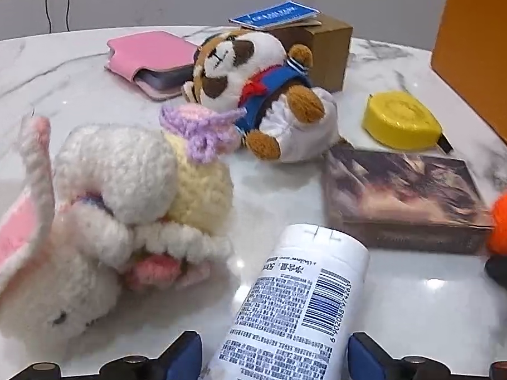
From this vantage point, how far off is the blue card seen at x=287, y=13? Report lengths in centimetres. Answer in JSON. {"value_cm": 26.9}
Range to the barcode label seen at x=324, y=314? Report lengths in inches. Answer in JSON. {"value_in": 5.7}
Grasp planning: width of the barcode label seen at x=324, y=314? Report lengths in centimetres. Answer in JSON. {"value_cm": 1.3}
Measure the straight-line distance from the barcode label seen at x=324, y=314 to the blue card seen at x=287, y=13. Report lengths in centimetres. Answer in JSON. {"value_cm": 22.8}
